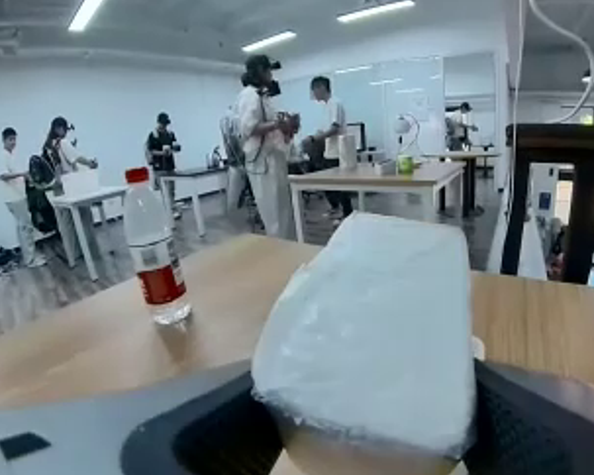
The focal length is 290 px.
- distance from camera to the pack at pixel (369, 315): 3 inches.
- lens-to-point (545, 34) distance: 126 inches.
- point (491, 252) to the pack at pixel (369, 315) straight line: 94 inches.
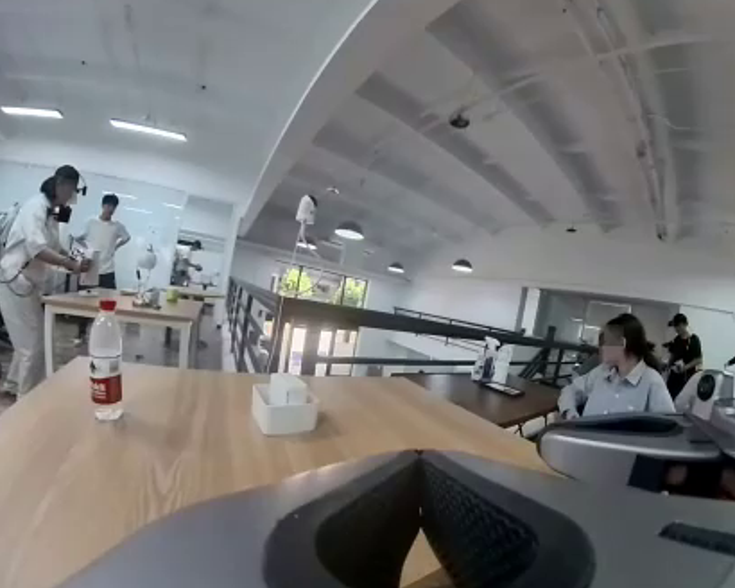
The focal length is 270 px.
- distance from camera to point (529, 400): 41 inches.
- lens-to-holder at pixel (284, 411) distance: 20 inches.
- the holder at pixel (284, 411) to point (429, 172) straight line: 187 inches.
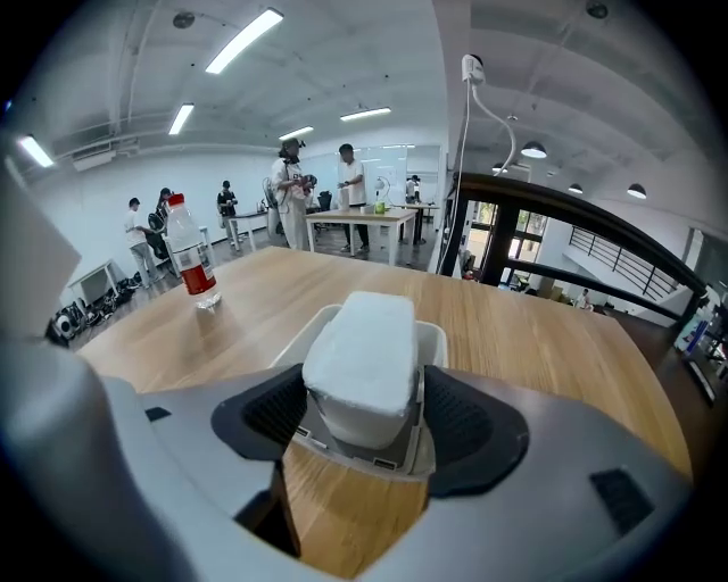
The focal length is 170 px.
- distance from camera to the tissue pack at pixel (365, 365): 3 inches.
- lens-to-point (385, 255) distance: 105 inches.
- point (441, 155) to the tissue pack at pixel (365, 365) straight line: 195 inches.
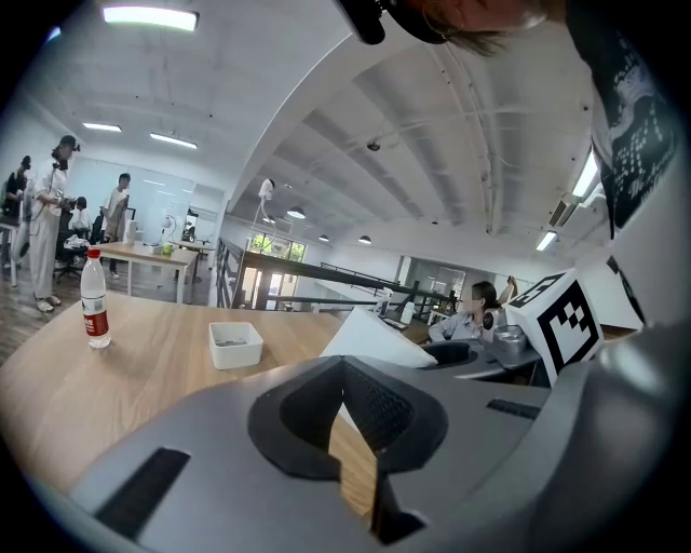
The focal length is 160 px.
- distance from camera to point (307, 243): 233 inches.
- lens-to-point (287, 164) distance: 146 inches.
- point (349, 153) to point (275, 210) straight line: 149 inches.
